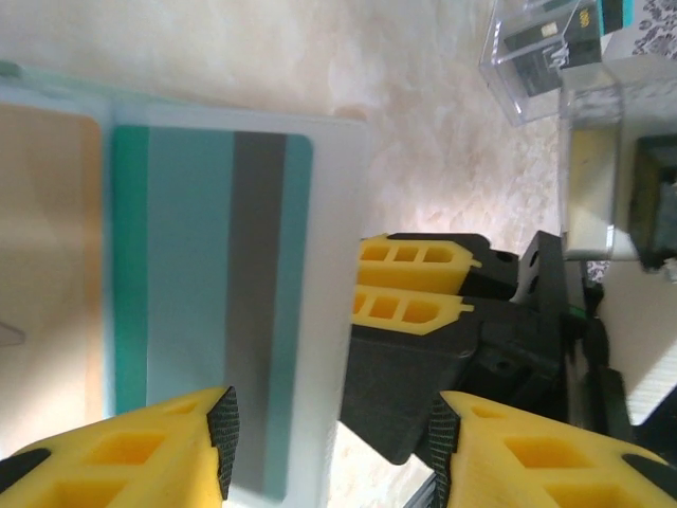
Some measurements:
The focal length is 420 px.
> If the pale orange card at (48, 264) is struck on the side facing toward the teal plastic credit card at (201, 295), which way does it get knocked from the camera's view, right or left?
[1] right
[2] left
2
> Suppose a pointer is wrongly resting on the pale orange card at (48, 264) instead of the teal plastic credit card at (201, 295). To fix it, should it slide right or left in the picture?
[1] left
[2] right
2
